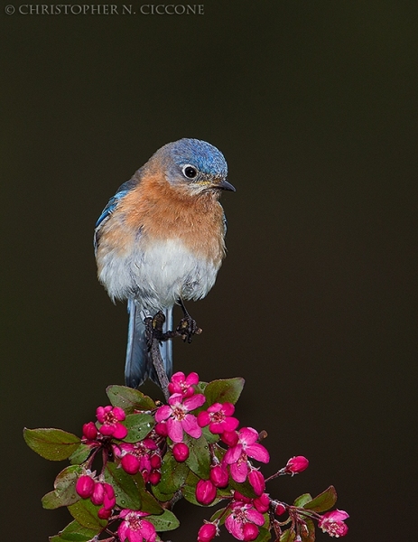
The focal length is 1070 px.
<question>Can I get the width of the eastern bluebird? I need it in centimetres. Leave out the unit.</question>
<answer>8</answer>
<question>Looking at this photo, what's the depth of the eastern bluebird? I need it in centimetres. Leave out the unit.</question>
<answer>61</answer>
